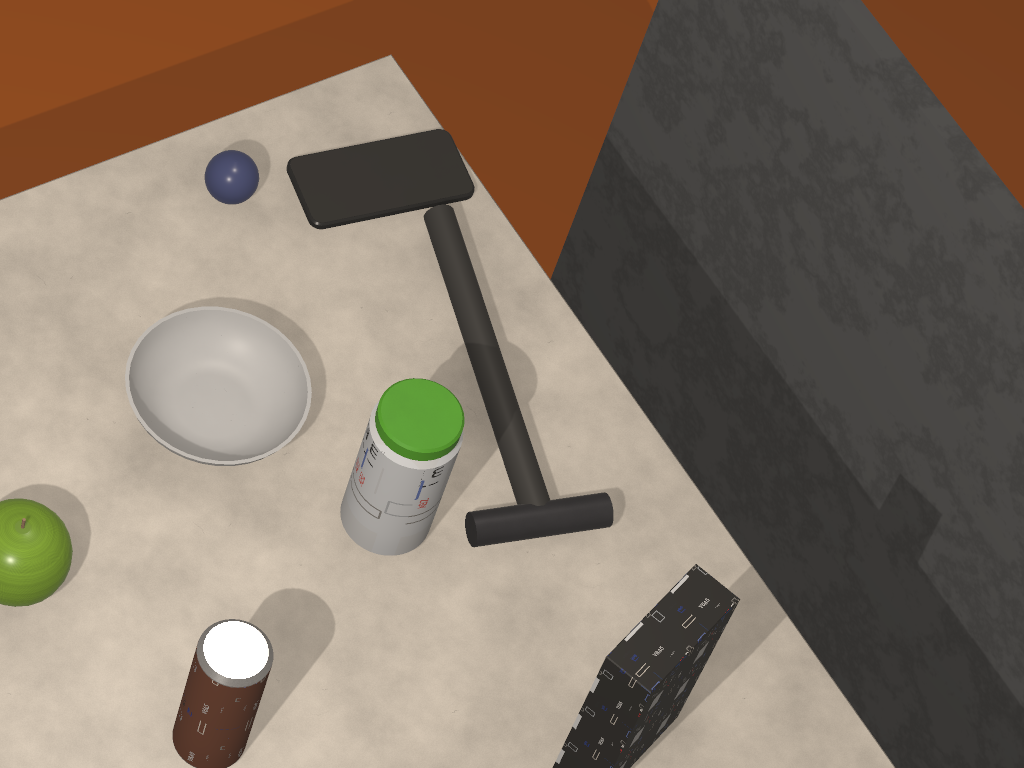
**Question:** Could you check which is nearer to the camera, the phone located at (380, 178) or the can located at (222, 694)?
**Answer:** the can

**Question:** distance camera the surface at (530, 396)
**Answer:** approx. 2.78 metres

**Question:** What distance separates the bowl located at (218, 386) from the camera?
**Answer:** approx. 2.72 metres

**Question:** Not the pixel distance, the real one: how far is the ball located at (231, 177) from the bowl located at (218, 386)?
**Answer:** approx. 0.18 metres

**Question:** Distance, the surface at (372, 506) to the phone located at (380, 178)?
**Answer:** approx. 0.35 metres

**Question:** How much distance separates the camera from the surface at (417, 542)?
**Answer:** approx. 2.66 metres

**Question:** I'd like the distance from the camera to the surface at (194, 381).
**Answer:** approx. 2.71 metres

